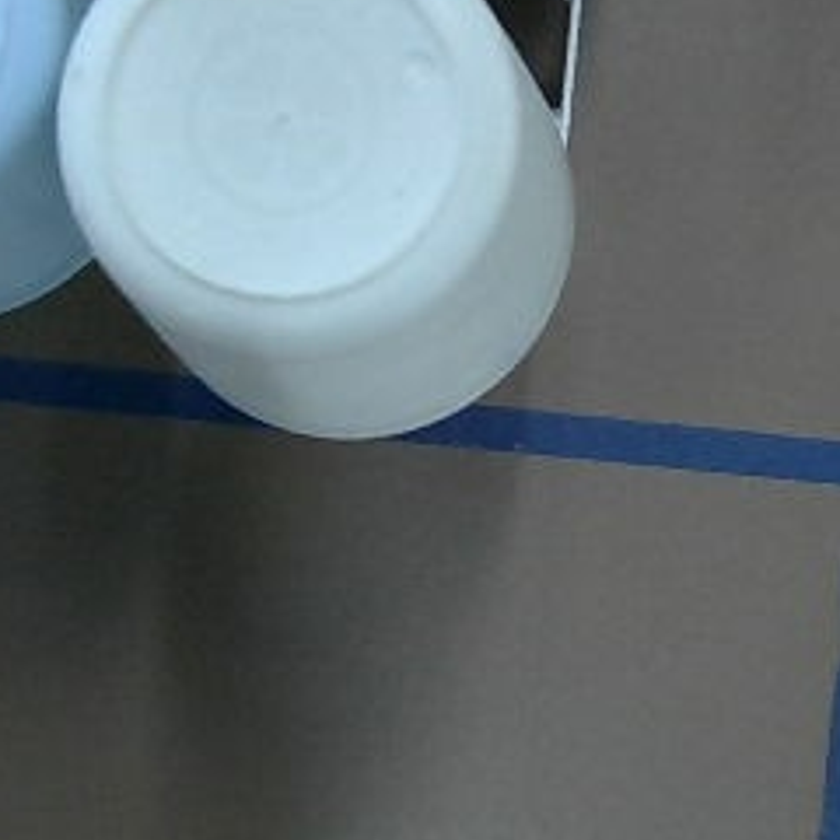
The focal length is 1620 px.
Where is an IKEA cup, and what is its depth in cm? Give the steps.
Position in the image: (316, 166)
Opposite edges: (141, 313), (493, 19)
Apparent size = √((493 − 141)² + (313 − 19)²) = 459 px
Actual size ≈ 5.7 cm
Distance from the camera = focal length × actual size ÷ apparent size = 1620 × 5.7 ÷ 459 = 20.1 cm
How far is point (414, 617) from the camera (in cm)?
36.1
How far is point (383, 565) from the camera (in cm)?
36.0
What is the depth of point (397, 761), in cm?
36.1
